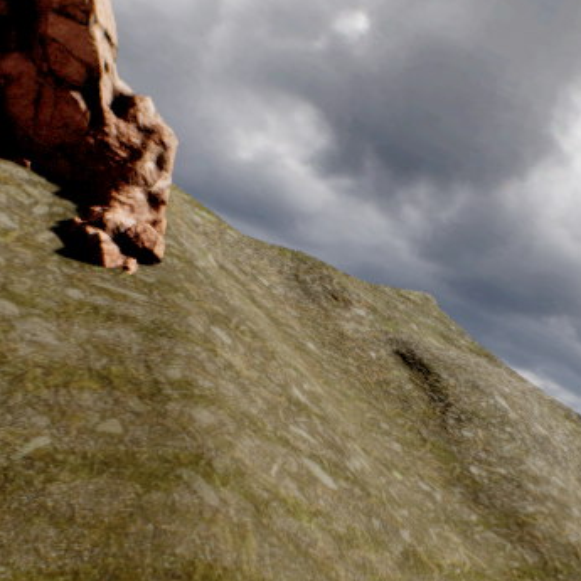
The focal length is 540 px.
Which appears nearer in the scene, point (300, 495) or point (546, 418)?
point (300, 495)

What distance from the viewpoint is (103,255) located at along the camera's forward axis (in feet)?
68.8

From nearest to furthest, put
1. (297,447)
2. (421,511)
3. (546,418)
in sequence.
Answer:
(297,447) → (421,511) → (546,418)

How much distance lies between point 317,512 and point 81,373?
787 cm

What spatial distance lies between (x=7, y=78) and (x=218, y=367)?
13.9m

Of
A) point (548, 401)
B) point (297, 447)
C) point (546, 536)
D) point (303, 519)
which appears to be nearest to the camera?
point (303, 519)

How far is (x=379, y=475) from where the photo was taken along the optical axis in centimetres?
2201

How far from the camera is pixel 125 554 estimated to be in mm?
11208

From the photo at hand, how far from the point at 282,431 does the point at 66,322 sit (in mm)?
7512

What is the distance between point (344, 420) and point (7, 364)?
1468 cm

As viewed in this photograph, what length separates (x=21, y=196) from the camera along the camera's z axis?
22.2 metres

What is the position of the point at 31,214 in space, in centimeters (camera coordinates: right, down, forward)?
(-914, -249, 2180)

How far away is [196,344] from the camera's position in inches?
760

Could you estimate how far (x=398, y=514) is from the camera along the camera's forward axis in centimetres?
1993

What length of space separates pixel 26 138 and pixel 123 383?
42.7ft

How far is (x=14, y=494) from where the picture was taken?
11.7 m

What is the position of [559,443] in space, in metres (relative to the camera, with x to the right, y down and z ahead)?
(21.89, 12.52, 39.78)

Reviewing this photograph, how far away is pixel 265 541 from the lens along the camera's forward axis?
43.7ft

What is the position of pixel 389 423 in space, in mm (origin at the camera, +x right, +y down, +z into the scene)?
(5689, 7657, 29337)

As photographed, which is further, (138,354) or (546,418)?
(546,418)

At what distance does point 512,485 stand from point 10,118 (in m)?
28.4

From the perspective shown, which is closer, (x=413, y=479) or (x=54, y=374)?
(x=54, y=374)

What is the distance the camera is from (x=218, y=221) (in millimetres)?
48594
